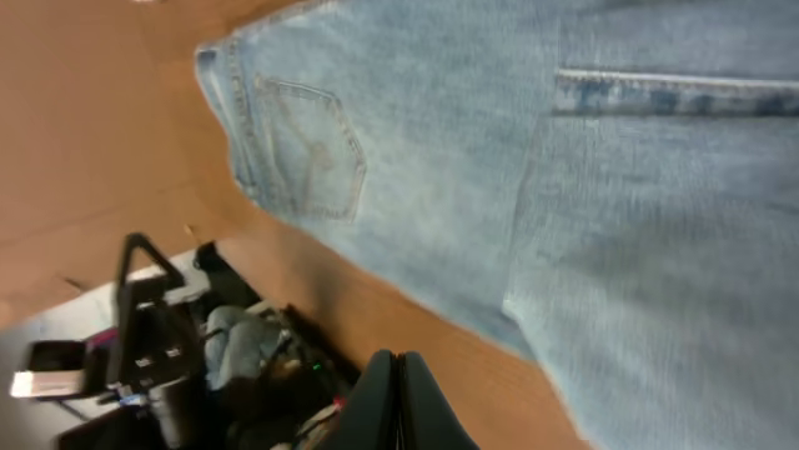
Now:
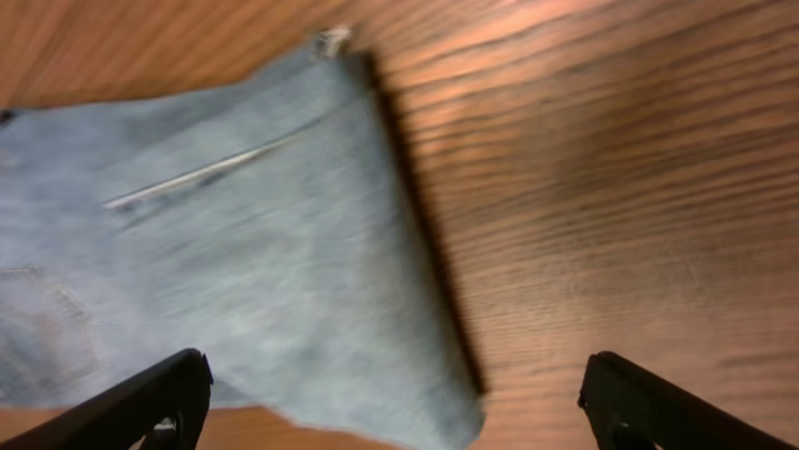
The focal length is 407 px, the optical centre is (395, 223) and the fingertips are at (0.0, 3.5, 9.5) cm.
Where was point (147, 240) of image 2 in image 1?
[598, 144]
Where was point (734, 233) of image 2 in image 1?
out of view
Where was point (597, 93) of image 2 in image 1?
out of view
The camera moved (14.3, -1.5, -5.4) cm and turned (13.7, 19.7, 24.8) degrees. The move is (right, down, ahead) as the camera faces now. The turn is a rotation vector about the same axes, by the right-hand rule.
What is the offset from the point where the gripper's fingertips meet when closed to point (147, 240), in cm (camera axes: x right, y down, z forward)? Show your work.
Match in image 1: (598, 144)
Lens distortion: small
With the camera's turn undone = (598, 144) rotated by (-13.7, -19.7, -24.8) degrees = (418, 202)
Shift in x = 418 - 147 = 271 px
Pixels from centre = 418 - 395 = 23 px
Depth = (focal length · move right - pixels from centre · move ahead) / shift = (407 · 14.3 - 23 · (-5.4)) / 271 = (5820.1 - (-124.2)) / 271 = 5944.3 / 271 = 21.9 cm
Right of the camera ≈ -13.5 cm
Down from the camera ≈ 0.9 cm
Offset = (right, down, depth) - fingertips = (-13.5, 0.9, 21.9) - (0.0, 3.5, 9.5) = (-13.5, -2.6, 12.4) cm
Between the fingers? no
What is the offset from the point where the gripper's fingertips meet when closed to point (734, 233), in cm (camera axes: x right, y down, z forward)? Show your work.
Match in image 1: out of view, so can't triangulate
Estimated depth ≈ 15.1 cm
Right of the camera ≈ 12.8 cm
Down from the camera ≈ 0.4 cm
Offset = (right, down, depth) - fingertips = (12.8, 0.4, 15.1) - (0.0, 3.5, 9.5) = (12.8, -3.1, 5.6) cm
Between the fingers? no
